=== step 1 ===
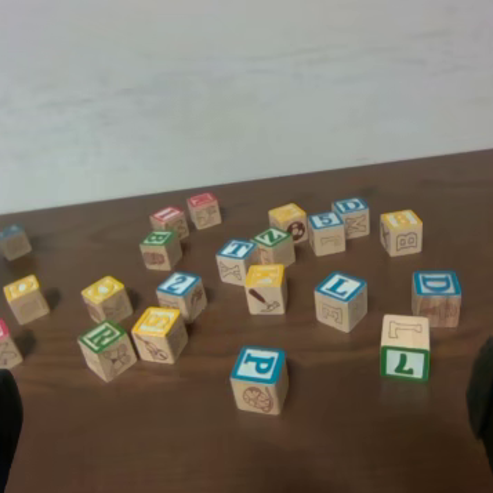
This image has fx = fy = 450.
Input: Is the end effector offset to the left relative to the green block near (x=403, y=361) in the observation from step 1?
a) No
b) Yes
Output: b) Yes
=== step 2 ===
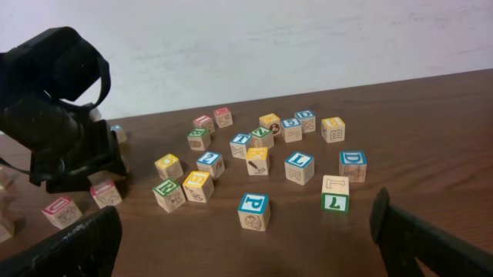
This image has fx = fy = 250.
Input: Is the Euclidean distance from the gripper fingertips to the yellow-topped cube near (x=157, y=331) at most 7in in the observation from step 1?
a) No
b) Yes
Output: a) No
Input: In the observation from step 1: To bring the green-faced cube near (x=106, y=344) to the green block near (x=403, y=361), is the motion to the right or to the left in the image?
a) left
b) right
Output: b) right
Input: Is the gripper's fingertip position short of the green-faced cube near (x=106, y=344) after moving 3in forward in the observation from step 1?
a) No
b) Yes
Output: b) Yes
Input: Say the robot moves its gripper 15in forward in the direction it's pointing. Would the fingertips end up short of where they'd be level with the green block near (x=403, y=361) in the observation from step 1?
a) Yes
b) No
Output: b) No
